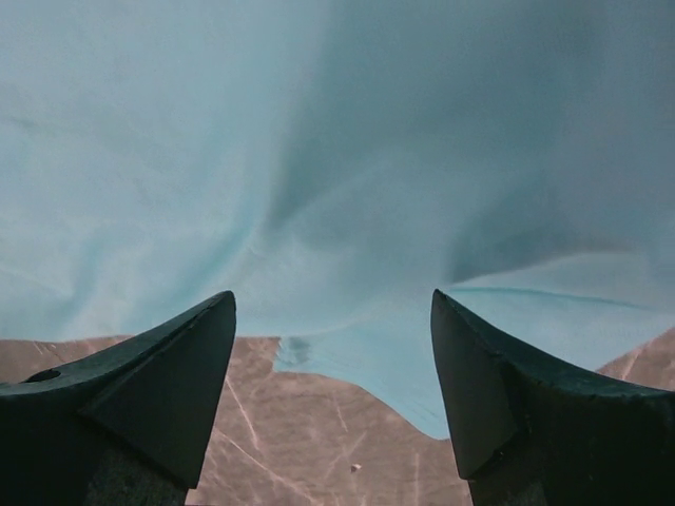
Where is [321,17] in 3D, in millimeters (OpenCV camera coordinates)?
(-8, -76, 135)

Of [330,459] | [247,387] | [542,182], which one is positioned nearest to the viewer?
[542,182]

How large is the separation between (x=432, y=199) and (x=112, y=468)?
135 millimetres

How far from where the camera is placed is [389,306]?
0.207m

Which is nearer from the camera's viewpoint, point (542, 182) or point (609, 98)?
point (609, 98)

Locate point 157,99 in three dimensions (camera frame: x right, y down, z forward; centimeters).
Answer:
(-7.5, -6.1, 16.5)

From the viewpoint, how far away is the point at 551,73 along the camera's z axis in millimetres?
131

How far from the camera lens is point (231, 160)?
0.574ft

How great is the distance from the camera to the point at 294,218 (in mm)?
187

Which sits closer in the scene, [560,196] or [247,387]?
[560,196]

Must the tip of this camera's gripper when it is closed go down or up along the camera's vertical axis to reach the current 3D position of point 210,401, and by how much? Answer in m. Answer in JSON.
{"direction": "down", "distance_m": 0.027}

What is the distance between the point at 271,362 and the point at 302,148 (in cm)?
14.7

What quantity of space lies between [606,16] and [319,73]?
90mm

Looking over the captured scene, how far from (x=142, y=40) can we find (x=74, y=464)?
14.5 cm

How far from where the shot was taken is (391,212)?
0.174 m

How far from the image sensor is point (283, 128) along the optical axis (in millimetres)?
161

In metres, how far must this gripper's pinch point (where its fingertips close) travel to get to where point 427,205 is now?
0.057

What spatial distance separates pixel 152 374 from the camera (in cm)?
8.8

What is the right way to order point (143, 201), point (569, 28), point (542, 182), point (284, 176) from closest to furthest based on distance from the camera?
point (569, 28) → point (542, 182) → point (284, 176) → point (143, 201)

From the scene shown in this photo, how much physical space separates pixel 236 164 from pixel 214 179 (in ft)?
0.047

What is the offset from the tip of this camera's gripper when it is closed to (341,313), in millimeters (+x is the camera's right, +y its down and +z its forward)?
(3, 14, 68)

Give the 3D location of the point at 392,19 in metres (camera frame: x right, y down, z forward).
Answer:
(0.015, -0.074, 0.131)

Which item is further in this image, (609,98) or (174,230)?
(174,230)

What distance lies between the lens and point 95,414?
0.223ft

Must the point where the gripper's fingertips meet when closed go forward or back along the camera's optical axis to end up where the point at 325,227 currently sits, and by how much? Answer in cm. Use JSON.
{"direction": "forward", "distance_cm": 3.7}

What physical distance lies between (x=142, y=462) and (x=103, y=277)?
0.623 ft

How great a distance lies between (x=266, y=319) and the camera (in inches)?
9.20
